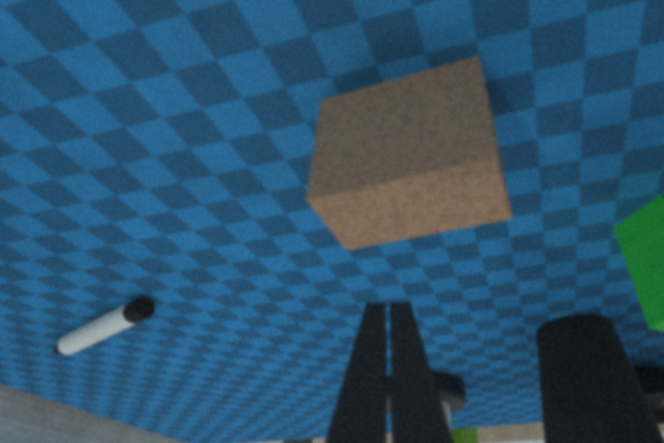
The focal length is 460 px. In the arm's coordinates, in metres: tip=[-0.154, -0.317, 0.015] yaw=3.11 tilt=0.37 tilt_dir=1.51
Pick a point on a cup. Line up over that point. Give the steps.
Cup: at (598, 418)
Going straight down, the gripper lands at: (389, 205)
Error right in the picture ≈ 0.129 m
Error up in the picture ≈ -0.188 m
Picture right, in the arm's axes = (cos(yaw), sin(yaw)) = (cos(3.11), sin(3.11)) = (-1.000, 0.032)
Picture up, in the arm's axes = (-sin(yaw), cos(yaw)) = (-0.032, -1.000)
Move = error right · picture right + error up · picture up = 0.129 · (-1.000, 0.032) + (-0.188) · (-0.032, -1.000) = (-0.123, 0.192) m
Goal = tip + move = (-0.154, -0.317) + (-0.123, 0.192) = (-0.277, -0.125) m
Distance to move = √((-0.123)² + 0.192²) = 0.228 m
Already lined up (within 0.02 m)? 0.228 ≥ 0.02, so no
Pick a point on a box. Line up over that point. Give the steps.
Box: at (408, 158)
Going straight down, the gripper lands at: (389, 205)
Error right in the picture ≈ 0.007 m
Error up in the picture ≈ 0.013 m
Picture right, in the arm's axes = (cos(yaw), sin(yaw)) = (cos(3.11), sin(3.11)) = (-1.000, 0.032)
Picture up, in the arm's axes = (-sin(yaw), cos(yaw)) = (-0.032, -1.000)
Move = error right · picture right + error up · picture up = 0.007 · (-1.000, 0.032) + 0.013 · (-0.032, -1.000) = (-0.007, -0.013) m
Goal = tip + move = (-0.154, -0.317) + (-0.007, -0.013) = (-0.161, -0.330) m
Distance to move = √((-0.007)² + (-0.013)²) = 0.015 m
Already lined up (within 0.02 m)? 0.015 < 0.02, so yes
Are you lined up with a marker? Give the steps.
Marker: at (107, 326)
Going straight down, the gripper lands at: (389, 205)
Error right in the picture ≈ -0.192 m
Error up in the picture ≈ -0.184 m
Picture right, in the arm's axes = (cos(yaw), sin(yaw)) = (cos(3.11), sin(3.11)) = (-1.000, 0.032)
Picture up, in the arm's axes = (-sin(yaw), cos(yaw)) = (-0.032, -1.000)
Move = error right · picture right + error up · picture up = -0.192 · (-1.000, 0.032) + (-0.184) · (-0.032, -1.000) = (0.198, 0.178) m
Goal = tip + move = (-0.154, -0.317) + (0.198, 0.178) = (0.044, -0.139) m
Distance to move = √(0.198² + 0.178²) = 0.266 m
Lined up (within 0.02 m)? 0.266 ≥ 0.02, so no
